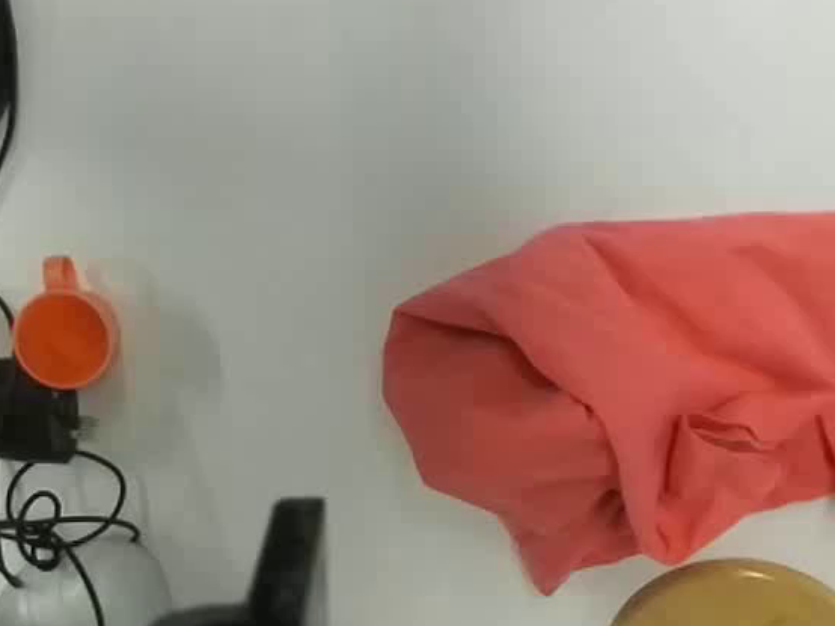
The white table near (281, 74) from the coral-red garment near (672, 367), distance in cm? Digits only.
26.7
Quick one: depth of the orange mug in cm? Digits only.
66.5
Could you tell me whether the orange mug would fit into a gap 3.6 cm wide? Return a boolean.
false
